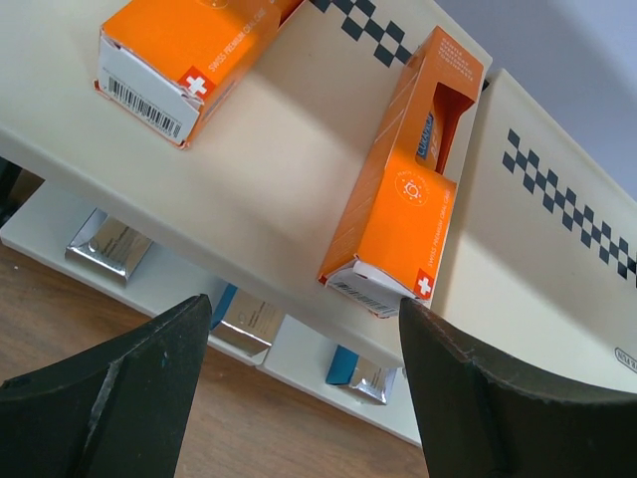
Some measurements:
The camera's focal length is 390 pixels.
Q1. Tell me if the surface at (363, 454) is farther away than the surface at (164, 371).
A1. yes

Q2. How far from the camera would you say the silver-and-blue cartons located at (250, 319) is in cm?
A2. The depth is 31.6 cm.

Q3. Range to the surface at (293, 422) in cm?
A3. 37.8 cm from the camera.

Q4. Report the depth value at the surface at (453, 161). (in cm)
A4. Its depth is about 23.7 cm.

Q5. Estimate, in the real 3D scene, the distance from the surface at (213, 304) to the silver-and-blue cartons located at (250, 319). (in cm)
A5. Around 4.7 cm.

